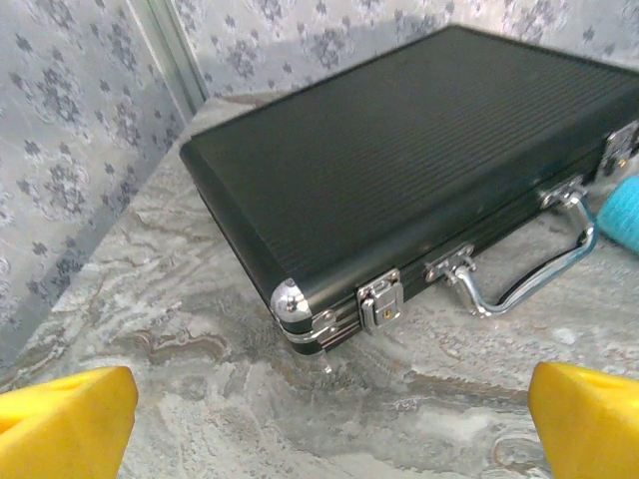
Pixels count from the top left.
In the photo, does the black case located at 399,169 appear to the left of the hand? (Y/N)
N
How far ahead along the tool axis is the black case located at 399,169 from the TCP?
167 millimeters
